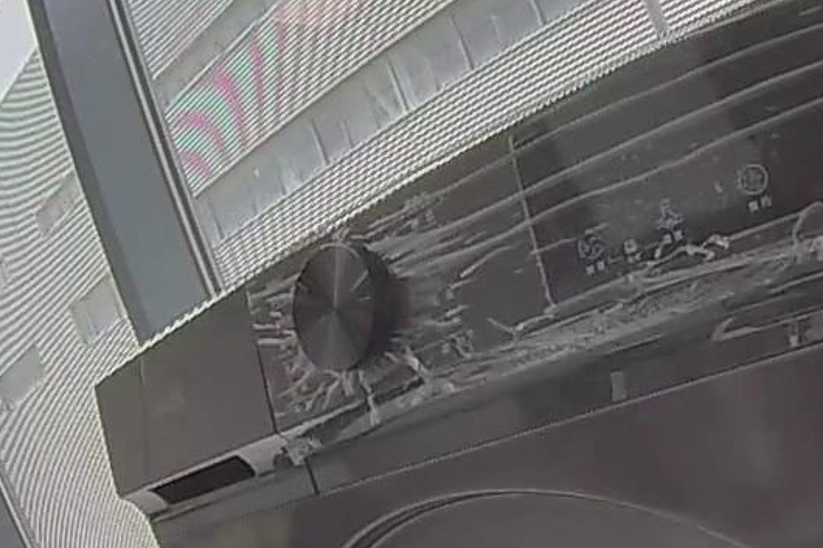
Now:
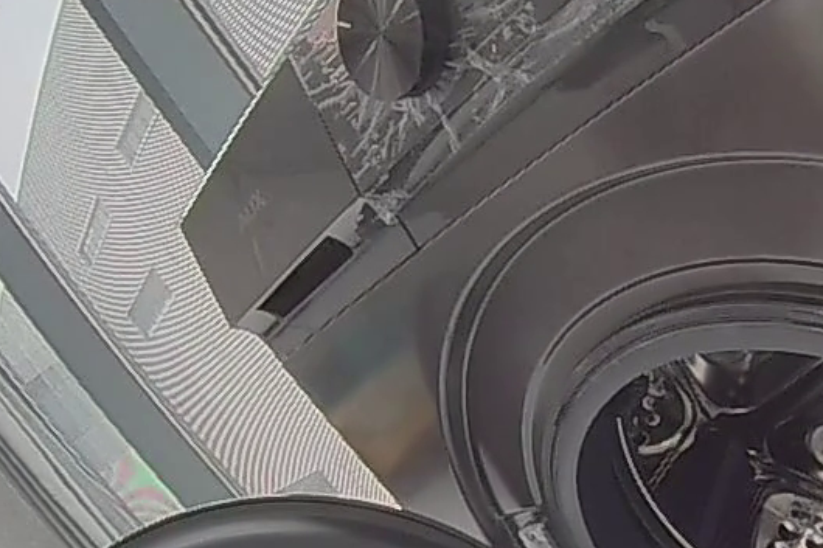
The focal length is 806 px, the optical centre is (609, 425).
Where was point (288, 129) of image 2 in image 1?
[223, 349]
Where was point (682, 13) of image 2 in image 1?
[598, 379]
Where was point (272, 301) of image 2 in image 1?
[166, 489]
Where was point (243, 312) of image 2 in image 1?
[135, 487]
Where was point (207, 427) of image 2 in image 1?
[39, 517]
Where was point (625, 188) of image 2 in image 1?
[516, 501]
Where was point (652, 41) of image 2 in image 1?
[568, 393]
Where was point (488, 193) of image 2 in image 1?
[393, 468]
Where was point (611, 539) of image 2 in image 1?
out of view
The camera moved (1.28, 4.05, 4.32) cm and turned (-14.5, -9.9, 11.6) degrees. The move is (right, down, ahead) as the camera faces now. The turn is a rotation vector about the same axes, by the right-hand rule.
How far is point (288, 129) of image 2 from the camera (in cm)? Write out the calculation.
In image 1: (223, 349)
Lens distortion: too large to triangulate
Estimated depth: about 39.2 cm
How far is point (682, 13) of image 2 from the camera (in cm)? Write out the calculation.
In image 1: (598, 379)
Lens distortion: too large to triangulate
Estimated depth: about 25.8 cm
